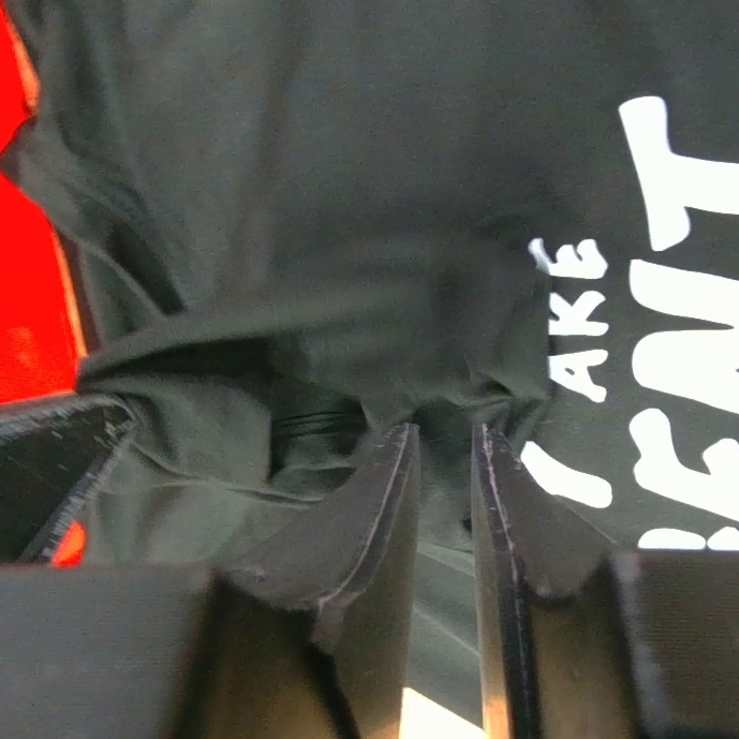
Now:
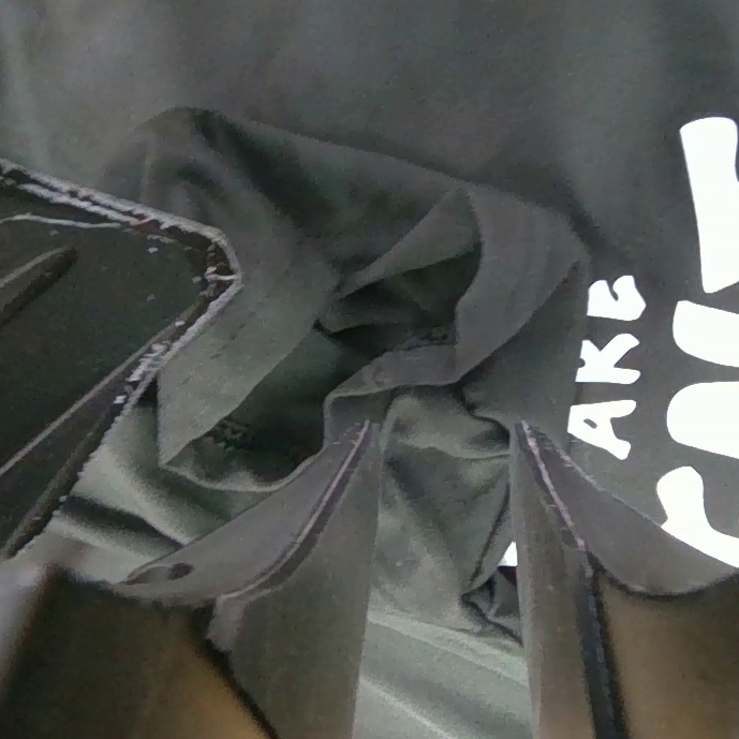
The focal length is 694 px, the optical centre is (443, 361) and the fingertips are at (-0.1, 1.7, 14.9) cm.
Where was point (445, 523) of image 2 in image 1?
[454, 459]
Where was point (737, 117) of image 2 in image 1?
[665, 95]
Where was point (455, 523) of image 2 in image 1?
[461, 459]
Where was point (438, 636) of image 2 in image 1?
[458, 560]
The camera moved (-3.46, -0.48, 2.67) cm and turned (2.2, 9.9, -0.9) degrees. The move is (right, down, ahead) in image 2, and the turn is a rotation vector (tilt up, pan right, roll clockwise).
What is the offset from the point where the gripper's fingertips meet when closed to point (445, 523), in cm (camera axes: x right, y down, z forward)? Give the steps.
In image 1: (454, 459)
Lens distortion: small
With the camera's turn undone = (454, 459) rotated by (-2.2, -9.9, 0.9) degrees = (331, 487)
Shift in x = 331 - 445 = -114 px
Pixels from centre = 331 - 443 = -112 px
Depth = (focal length * move right - pixels from centre * move ahead) / shift = (694 * (-3.46) - (-112) * 2.67) / (-114) = (-2401.24 - (-299.04)) / (-114) = -2102.2 / (-114) = 18.4 cm
Right of the camera = (x - centre x) * depth / focal length = (445 - 443) * 18.4 / 694 = 0.1 cm
Down from the camera = (y - centre y) * depth / focal length = (523 - 361) * 18.4 / 694 = 4.3 cm
Offset = (right, down, depth) - fingertips = (0.1, 4.3, 18.4) - (-0.1, 1.7, 14.9) = (0.2, 2.6, 3.5) cm
Between the fingers? no
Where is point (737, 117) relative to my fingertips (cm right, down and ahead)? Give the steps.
In image 1: (665, 95)
Lens distortion: small
With the camera's turn undone = (665, 95) rotated by (-2.2, -9.9, 0.9) degrees = (540, 137)
Shift in x = 540 - 737 = -197 px
Pixels from centre = 540 - 443 = 97 px
Depth = (focal length * move right - pixels from centre * move ahead) / shift = (694 * (-3.46) - 97 * 2.67) / (-197) = (-2401.24 - 258.99) / (-197) = -2660.23 / (-197) = 13.5 cm
Right of the camera = (x - centre x) * depth / focal length = (737 - 443) * 13.5 / 694 = 5.7 cm
Down from the camera = (y - centre y) * depth / focal length = (117 - 361) * 13.5 / 694 = -4.7 cm
Offset = (right, down, depth) - fingertips = (5.7, -4.7, 13.5) - (-0.1, 1.7, 14.9) = (5.8, -6.4, -1.4) cm
Between the fingers? no
